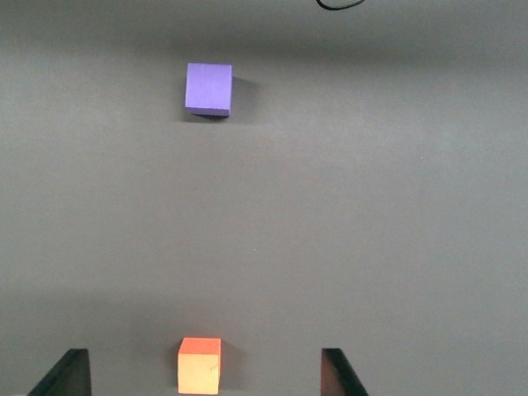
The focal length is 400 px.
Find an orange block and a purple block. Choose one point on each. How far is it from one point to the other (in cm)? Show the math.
Orange block: pixel (199, 353), depth ≈ 58.4 cm
Purple block: pixel (208, 91), depth ≈ 53.4 cm
Gap across the image ≈ 37.2 cm
Depth gap = 58.4 − 53.4 = 5.0 cm
Distance = √(gap across the image² + depth gap²) = √(37.2² + 5.0²) = 37.5 cm
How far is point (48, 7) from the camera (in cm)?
58.9
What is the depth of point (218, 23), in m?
0.581
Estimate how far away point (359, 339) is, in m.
0.623
